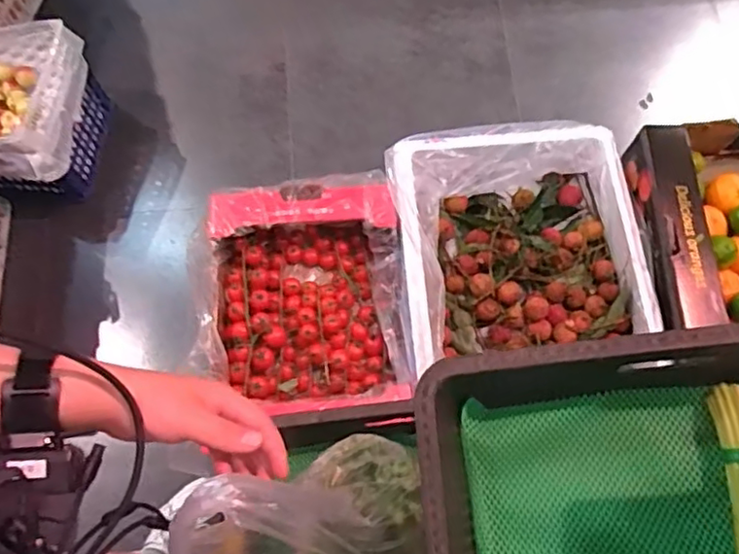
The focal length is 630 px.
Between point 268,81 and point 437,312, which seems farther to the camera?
point 268,81

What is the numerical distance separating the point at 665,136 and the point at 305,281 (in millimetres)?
602

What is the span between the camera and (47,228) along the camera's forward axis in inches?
69.18

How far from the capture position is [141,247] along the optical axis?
1.711 m

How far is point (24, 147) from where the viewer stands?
1491 millimetres

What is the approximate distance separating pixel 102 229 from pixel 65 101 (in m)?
0.342

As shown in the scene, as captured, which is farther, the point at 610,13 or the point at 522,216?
the point at 610,13

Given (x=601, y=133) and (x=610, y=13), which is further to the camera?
(x=610, y=13)

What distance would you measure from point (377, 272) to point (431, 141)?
228 millimetres

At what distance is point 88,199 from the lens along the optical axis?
1779mm

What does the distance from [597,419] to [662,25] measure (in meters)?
1.648

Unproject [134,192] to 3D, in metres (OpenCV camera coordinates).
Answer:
(-0.644, -0.231, 1.763)

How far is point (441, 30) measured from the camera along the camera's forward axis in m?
1.856

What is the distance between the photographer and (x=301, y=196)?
0.972 m

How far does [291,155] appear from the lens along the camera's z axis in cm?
173.7

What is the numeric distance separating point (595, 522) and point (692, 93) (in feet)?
5.327

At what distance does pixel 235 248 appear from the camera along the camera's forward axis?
101.7 cm

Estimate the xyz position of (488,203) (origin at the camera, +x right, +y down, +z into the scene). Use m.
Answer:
(0.193, -0.119, 1.013)

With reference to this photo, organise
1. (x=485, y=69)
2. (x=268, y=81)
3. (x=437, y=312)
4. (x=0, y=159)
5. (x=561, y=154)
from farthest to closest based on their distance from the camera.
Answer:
1. (x=268, y=81)
2. (x=485, y=69)
3. (x=0, y=159)
4. (x=561, y=154)
5. (x=437, y=312)

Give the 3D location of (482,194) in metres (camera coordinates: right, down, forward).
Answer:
(0.183, -0.133, 1.012)

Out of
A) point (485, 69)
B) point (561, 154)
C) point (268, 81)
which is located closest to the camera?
point (561, 154)

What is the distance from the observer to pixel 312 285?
1.013m

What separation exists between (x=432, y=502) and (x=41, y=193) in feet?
5.458
